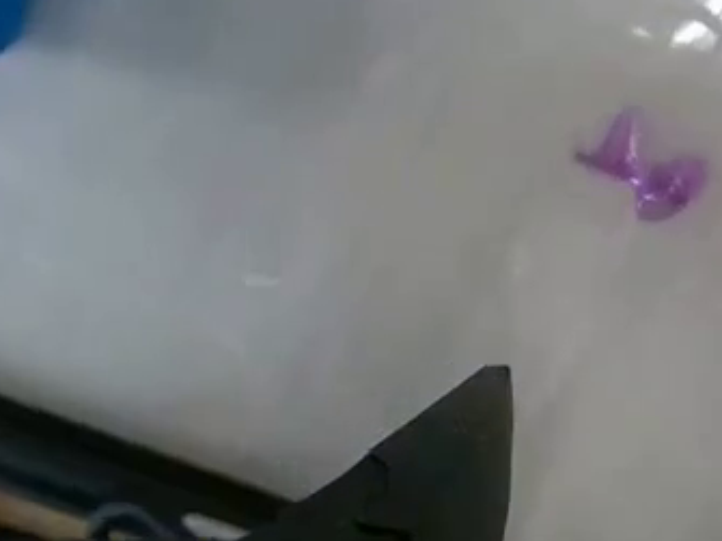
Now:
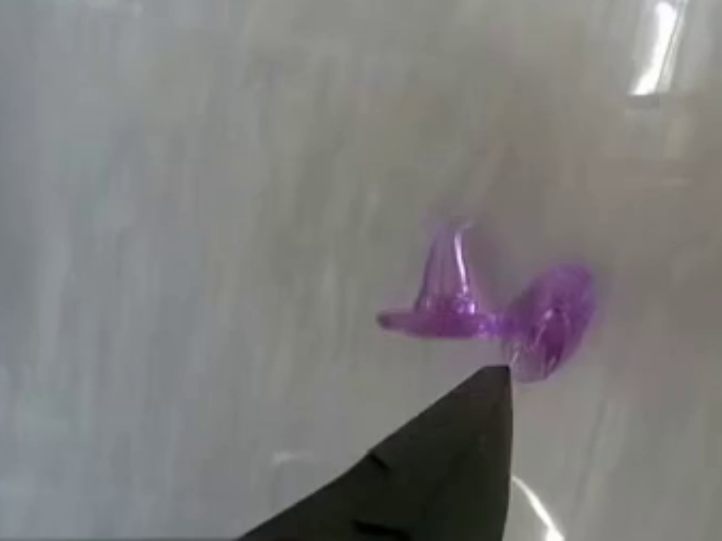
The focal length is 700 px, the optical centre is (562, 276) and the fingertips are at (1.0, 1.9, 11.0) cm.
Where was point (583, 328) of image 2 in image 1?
[692, 195]
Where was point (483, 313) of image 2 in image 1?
[638, 169]
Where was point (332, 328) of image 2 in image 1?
[547, 156]
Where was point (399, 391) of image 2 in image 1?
[580, 219]
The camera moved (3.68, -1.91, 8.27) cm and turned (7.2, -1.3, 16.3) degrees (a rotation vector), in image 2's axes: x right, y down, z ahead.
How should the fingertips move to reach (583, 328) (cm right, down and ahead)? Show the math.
Match in image 1: (692, 195)
Lens distortion: small
With the camera's turn undone = (692, 195) rotated by (-7.2, 1.3, -16.3) degrees = (691, 247)
Disparity in x = 691 - 583 = 108 px
Pixels from centre = 691 - 562 = 129 px
Depth = (focal length · move right - pixels from centre · move ahead) / disparity = (700 · 3.68 - 129 · 8.27) / 108 = (2576 - 1066.83) / 108 = 1509.17 / 108 = 14.0 cm
Right of the camera = (x - centre x) · depth / focal length = (583 - 562) · 14.0 / 700 = 0.4 cm
Down from the camera = (y - centre y) · depth / focal length = (328 - 276) · 14.0 / 700 = 1.0 cm
Offset = (right, down, depth) - fingertips = (0.4, 1.0, 14.0) - (1.0, 1.9, 11.0) = (-0.6, -0.9, 3.0) cm
Between the fingers? no
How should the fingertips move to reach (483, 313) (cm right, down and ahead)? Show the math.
Match in image 1: (638, 169)
Lens distortion: small
With the camera's turn undone = (638, 169) rotated by (-7.2, 1.3, -16.3) degrees = (632, 237)
Disparity in x = 632 - 483 = 149 px
Pixels from centre = 632 - 562 = 70 px
Depth = (focal length · move right - pixels from centre · move ahead) / disparity = (700 · 3.68 - 70 · 8.27) / 149 = (2576 - 578.9) / 149 = 1997.1 / 149 = 13.4 cm
Right of the camera = (x - centre x) · depth / focal length = (483 - 562) · 13.4 / 700 = -1.5 cm
Down from the camera = (y - centre y) · depth / focal length = (313 - 276) · 13.4 / 700 = 0.7 cm
Offset = (right, down, depth) - fingertips = (-1.5, 0.7, 13.4) - (1.0, 1.9, 11.0) = (-2.5, -1.2, 2.4) cm
Between the fingers? no
